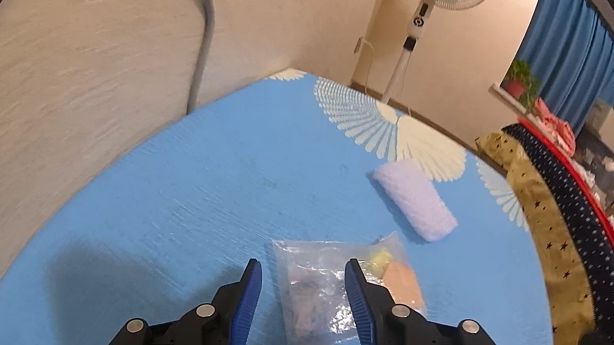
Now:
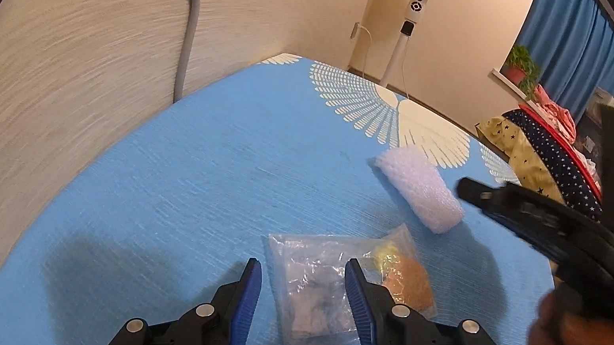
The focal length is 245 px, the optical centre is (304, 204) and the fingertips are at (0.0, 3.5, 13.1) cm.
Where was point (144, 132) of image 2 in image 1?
[159, 141]
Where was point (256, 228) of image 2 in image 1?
[263, 232]
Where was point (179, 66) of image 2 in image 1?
[193, 80]
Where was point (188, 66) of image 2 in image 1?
[202, 80]
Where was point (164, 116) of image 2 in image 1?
[177, 127]
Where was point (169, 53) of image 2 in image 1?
[184, 67]
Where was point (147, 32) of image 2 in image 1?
[163, 47]
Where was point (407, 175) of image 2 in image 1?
[402, 187]
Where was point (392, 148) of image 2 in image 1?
[390, 162]
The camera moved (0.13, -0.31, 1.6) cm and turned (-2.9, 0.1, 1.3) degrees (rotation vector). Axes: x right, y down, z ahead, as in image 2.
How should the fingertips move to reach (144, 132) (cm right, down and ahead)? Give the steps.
In image 1: (159, 141)
Lens distortion: too large to triangulate
Depth by eye ≈ 15.3 cm
Right of the camera ≈ -12.2 cm
Down from the camera ≈ -5.5 cm
Offset = (right, down, depth) - fingertips = (-12.2, -5.5, 15.3) - (0.0, 3.5, 13.1) = (-12.2, -9.0, 2.2) cm
Between the fingers? no
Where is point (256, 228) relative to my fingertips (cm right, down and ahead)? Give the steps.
In image 1: (263, 232)
Lens distortion: small
Corrected for the turn = (263, 232) rotated by (2.9, -0.1, -1.3) degrees = (263, 220)
Shift in y = 220 - 228 = -8 px, too small to triangulate
Depth by eye ≈ 13.9 cm
Right of the camera = (x - centre x) * depth / focal length = (256 - 304) * 13.9 / 245 = -2.7 cm
Down from the camera = (y - centre y) * depth / focal length = (228 - 204) * 13.9 / 245 = 1.4 cm
Offset = (right, down, depth) - fingertips = (-2.7, 1.4, 13.9) - (0.0, 3.5, 13.1) = (-2.7, -2.1, 0.8) cm
Between the fingers? maybe
